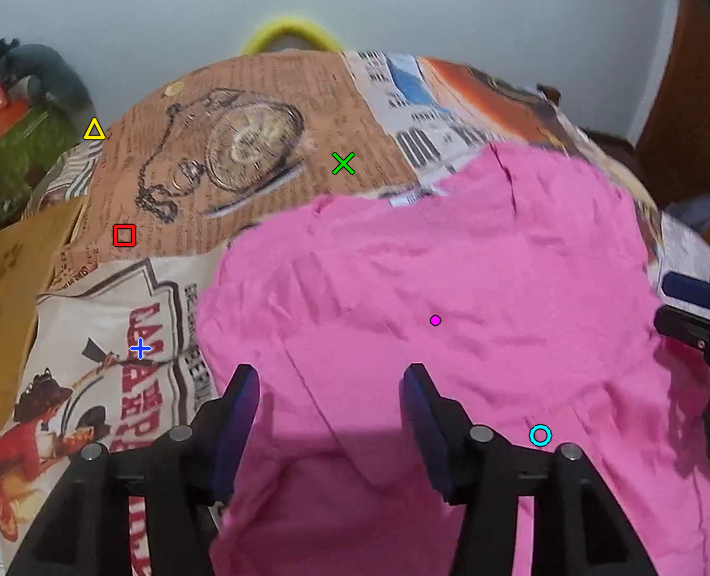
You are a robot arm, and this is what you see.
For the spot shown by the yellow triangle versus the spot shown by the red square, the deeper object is the spot shown by the yellow triangle.
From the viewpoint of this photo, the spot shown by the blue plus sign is 0.222m away.
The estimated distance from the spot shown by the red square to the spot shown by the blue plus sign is 0.135m.
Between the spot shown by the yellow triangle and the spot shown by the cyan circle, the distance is 1.666m.
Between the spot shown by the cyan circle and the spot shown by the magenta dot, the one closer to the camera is the spot shown by the cyan circle.
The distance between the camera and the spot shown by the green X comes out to 0.302m.
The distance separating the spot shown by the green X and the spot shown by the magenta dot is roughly 0.206m.
